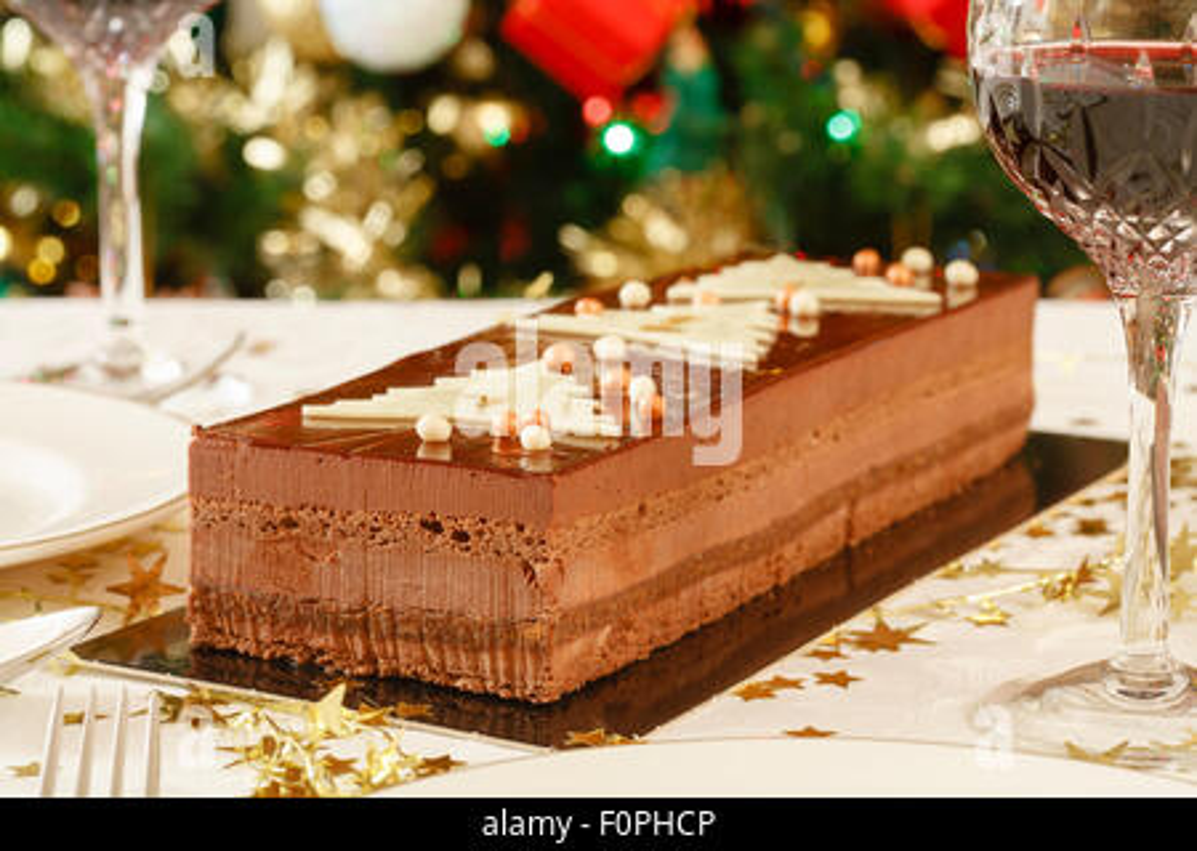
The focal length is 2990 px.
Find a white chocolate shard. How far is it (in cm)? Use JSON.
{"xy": [480, 402], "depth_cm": 81.6}
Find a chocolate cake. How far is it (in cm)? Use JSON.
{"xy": [605, 472], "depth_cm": 77.7}
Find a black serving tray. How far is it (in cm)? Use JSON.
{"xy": [682, 658], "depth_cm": 80.6}
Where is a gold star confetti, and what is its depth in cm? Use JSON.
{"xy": [884, 636], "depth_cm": 80.1}
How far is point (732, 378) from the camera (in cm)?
86.1
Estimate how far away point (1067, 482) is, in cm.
96.2
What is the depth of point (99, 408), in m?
0.939
